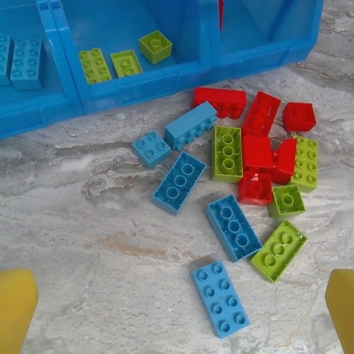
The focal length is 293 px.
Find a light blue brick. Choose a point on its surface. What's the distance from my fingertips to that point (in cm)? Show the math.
Where the fingertips would meet: at (180, 285), depth ≈ 9.3 cm
Light blue brick: at (222, 298), depth ≈ 27.3 cm
Forward = object depth - fingertip depth = 27.3 - 9.3 = 18.0 cm
Right of the fingertips ≈ 4.1 cm
Down from the fingertips ≈ 8.0 cm
Straight-line distance = √(forward² + right² + down²) = √(18.0² + 4.1² + 8.0²) = 20.1 cm
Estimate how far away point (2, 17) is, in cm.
39.9
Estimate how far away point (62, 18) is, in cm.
26.6
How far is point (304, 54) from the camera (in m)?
0.386
